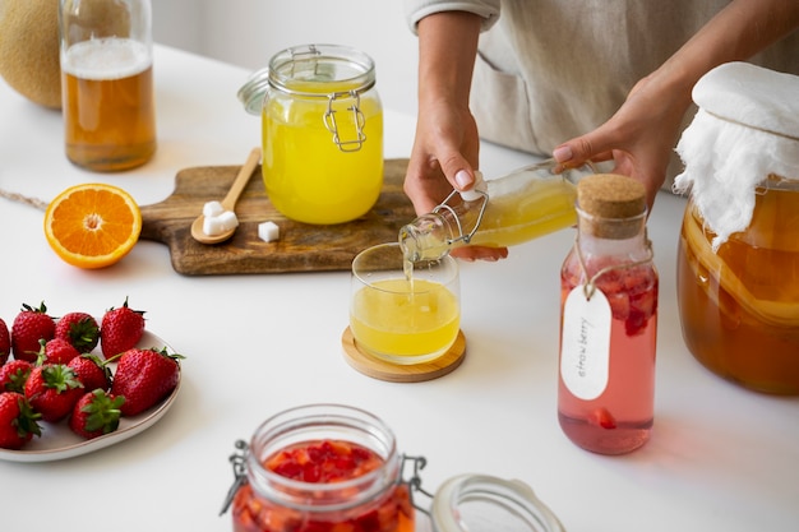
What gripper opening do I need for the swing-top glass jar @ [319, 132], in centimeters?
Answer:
11cm
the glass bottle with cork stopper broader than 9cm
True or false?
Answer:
false
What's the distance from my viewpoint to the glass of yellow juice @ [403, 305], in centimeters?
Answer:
133cm
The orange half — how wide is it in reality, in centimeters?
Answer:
8cm
